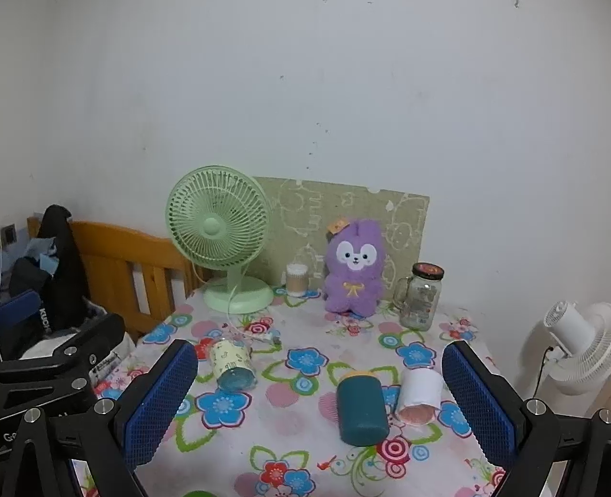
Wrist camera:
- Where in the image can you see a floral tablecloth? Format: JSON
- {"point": [303, 439]}
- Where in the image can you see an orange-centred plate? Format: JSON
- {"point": null}
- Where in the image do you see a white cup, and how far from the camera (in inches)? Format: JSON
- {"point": [419, 394], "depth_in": 14}
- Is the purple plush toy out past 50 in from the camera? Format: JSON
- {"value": false}
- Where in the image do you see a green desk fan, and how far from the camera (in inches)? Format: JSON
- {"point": [221, 242], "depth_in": 22}
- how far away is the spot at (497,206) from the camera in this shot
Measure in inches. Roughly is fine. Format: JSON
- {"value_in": 25}
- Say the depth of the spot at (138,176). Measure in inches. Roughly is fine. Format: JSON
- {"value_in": 30}
